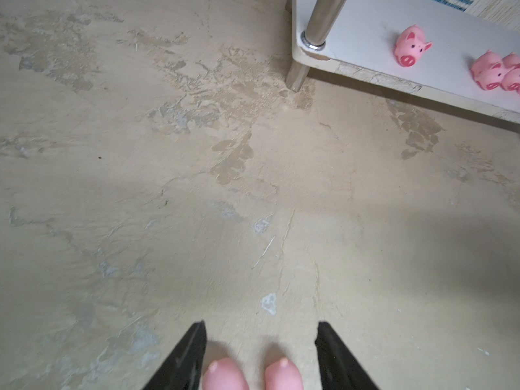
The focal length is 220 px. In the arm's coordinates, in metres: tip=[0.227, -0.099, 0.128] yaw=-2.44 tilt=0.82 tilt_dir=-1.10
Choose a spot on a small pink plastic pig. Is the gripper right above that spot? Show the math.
Small pink plastic pig: at (411, 45)
Spot straight below the gripper: (229, 289)
Offset right in the picture: about 0.199 m
Offset up in the picture: about 0.252 m
Picture right, in the arm's axes = (cos(yaw), sin(yaw)) = (cos(-2.44), sin(-2.44)) = (-0.764, -0.645)
Picture up, in the arm's axes = (-sin(yaw), cos(yaw)) = (0.645, -0.764)
Move = offset right * picture right + offset up * picture up = 0.199 * (-0.764, -0.645) + 0.252 * (0.645, -0.764) = (0.011, -0.321) m
New position = tip + move = (0.227, -0.099) + (0.011, -0.321) = (0.238, -0.420) m
Distance to move = sqrt(0.011^2 + (-0.321)^2) = 0.321 m
Lined up (within 0.02 m)? 0.321 >= 0.02, so no
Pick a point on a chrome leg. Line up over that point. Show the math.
Chrome leg: at (298, 71)
Spot straight below the gripper: (229, 289)
Offset right in the picture: about 0.077 m
Offset up in the picture: about 0.243 m
Picture right, in the arm's axes = (cos(yaw), sin(yaw)) = (cos(-2.44), sin(-2.44)) = (-0.764, -0.645)
Picture up, in the arm's axes = (-sin(yaw), cos(yaw)) = (0.645, -0.764)
Move = offset right * picture right + offset up * picture up = 0.077 * (-0.764, -0.645) + 0.243 * (0.645, -0.764) = (0.098, -0.235) m
New position = tip + move = (0.227, -0.099) + (0.098, -0.235) = (0.325, -0.334) m
Distance to move = sqrt(0.098^2 + (-0.235)^2) = 0.255 m
Lined up before moving (within 0.02 m)? 0.255 >= 0.02, so no
